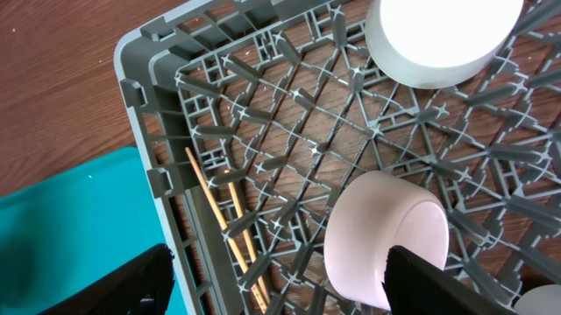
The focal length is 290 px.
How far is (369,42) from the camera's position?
0.849 ft

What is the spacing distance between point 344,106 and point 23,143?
0.515m

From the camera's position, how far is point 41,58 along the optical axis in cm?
44.4

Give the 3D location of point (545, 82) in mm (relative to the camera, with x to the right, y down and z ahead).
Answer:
(234, -64, 246)

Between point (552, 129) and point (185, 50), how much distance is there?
0.388 m

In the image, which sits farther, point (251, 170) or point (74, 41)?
point (74, 41)

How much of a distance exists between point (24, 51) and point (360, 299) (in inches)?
23.47

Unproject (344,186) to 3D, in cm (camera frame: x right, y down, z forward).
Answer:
(7.4, 3.4, 31.7)

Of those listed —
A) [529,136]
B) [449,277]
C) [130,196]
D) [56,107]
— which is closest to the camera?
[449,277]

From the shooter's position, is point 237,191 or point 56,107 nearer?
point 237,191

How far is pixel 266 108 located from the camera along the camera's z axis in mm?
346

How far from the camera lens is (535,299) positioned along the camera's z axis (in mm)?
255

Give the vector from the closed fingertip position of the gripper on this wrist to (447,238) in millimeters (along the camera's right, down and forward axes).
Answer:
(142, 34, 142)

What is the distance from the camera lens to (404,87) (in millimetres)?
298

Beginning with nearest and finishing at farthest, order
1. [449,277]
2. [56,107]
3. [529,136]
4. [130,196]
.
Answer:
[449,277]
[529,136]
[130,196]
[56,107]

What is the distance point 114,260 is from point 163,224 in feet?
0.703

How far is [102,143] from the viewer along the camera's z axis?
16.53 inches

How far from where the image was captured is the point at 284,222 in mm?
263

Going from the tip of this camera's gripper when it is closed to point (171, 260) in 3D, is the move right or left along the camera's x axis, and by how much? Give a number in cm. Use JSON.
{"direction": "left", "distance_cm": 3.6}

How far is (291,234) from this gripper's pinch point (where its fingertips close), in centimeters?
24.5

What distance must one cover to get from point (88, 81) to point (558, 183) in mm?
584

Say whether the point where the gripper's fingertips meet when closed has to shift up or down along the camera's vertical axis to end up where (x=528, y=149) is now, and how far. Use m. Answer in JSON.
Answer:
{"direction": "up", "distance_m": 0.040}

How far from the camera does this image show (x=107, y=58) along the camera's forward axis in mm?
411

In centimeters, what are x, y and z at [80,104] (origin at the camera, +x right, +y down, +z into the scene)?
(-30.0, -7.9, 42.8)

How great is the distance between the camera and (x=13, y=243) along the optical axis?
473 mm

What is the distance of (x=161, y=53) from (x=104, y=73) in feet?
0.518
